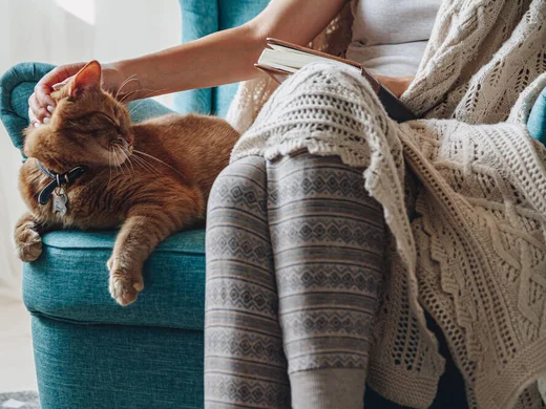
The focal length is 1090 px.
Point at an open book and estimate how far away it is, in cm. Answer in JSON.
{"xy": [299, 57], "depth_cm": 150.5}
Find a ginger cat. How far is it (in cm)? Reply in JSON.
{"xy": [118, 176], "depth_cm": 166.3}
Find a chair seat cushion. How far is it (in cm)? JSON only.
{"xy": [88, 282], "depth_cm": 156.5}
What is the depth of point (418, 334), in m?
1.32
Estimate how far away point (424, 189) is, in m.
1.38
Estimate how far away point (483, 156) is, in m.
1.40
